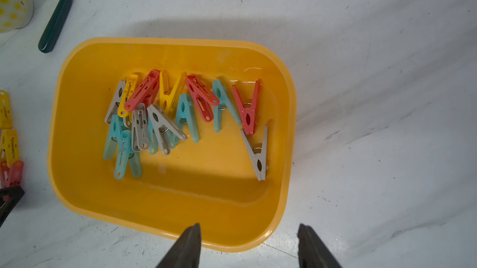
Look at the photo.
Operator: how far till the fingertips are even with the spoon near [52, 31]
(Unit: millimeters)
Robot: about 242 mm
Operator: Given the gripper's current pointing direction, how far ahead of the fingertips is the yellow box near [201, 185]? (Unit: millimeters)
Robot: about 116 mm
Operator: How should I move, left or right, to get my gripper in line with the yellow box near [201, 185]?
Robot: left
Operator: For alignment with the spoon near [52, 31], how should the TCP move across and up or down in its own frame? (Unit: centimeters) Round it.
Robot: left: 29 cm; up: 8 cm
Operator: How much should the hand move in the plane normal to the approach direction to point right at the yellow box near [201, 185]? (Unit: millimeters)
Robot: left: 60 mm; down: 76 mm
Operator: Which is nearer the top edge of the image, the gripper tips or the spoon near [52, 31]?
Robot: the spoon near [52, 31]
